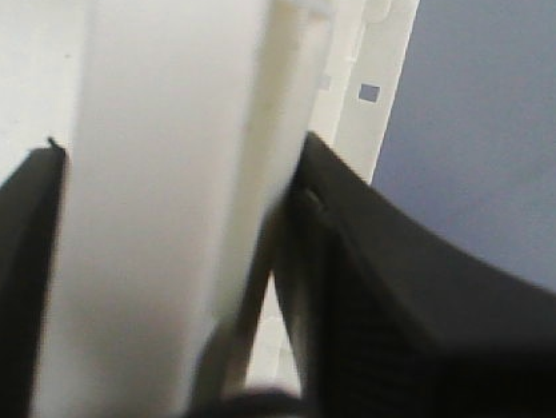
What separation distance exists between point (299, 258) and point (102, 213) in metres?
0.04

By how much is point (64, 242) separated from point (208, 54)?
2.9 cm

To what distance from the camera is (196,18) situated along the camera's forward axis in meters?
0.07

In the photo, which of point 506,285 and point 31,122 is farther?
point 31,122

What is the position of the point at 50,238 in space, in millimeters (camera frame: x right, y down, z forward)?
(-33, 4, 98)

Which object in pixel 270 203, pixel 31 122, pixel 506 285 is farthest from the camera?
pixel 31 122

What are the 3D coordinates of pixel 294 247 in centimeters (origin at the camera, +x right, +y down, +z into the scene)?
(0.3, 0.6, 10.7)

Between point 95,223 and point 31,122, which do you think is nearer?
point 95,223

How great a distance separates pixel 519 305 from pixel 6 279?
57 millimetres

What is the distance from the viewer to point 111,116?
7.6cm

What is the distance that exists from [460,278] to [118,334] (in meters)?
0.04

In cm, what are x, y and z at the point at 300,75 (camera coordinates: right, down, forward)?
(0.3, -1.8, 9.1)

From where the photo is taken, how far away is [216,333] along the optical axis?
0.09 m

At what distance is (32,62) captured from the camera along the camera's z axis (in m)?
0.29

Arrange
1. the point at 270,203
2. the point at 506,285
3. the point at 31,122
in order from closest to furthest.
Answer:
the point at 506,285 → the point at 270,203 → the point at 31,122

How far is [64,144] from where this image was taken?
0.984ft

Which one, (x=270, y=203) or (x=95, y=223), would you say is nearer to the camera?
(x=95, y=223)

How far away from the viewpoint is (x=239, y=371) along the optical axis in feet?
0.34

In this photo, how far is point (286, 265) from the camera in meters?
0.11

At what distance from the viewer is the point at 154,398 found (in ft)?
0.26

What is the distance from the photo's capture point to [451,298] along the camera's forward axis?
68 millimetres
